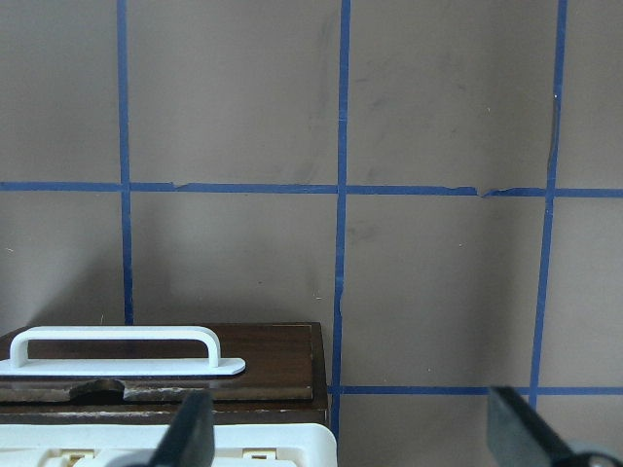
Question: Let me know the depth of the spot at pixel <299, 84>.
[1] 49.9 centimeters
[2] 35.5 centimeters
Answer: 1

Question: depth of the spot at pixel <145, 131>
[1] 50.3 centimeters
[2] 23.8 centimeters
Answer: 1

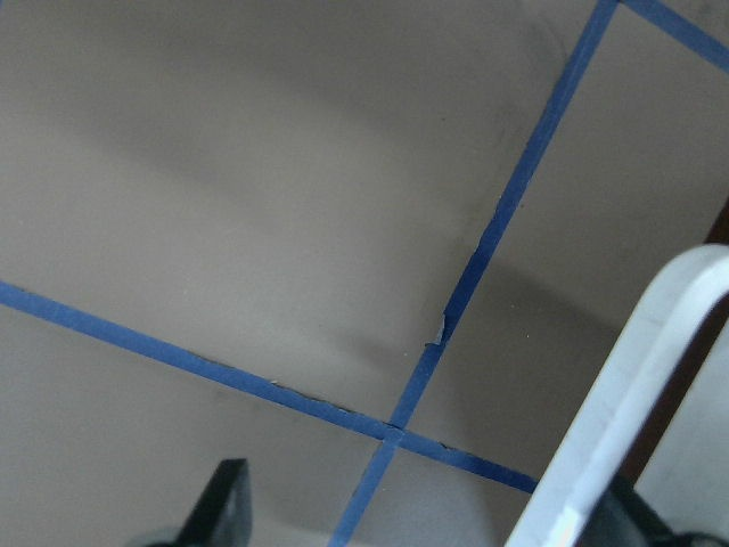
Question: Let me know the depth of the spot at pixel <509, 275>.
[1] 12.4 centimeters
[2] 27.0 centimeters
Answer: 2

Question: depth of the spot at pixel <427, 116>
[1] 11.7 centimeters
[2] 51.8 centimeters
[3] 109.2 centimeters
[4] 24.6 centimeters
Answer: 4

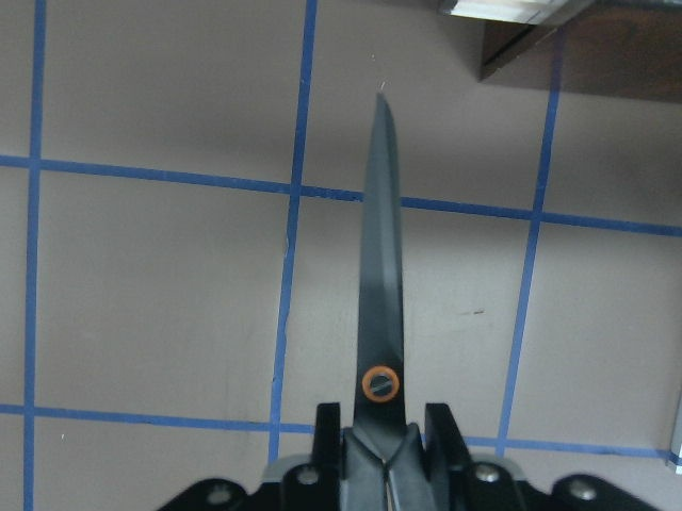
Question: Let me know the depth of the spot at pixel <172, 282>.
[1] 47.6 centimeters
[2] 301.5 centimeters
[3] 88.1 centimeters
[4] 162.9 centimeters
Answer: 1

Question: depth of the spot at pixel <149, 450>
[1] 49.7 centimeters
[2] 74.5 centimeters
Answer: 1

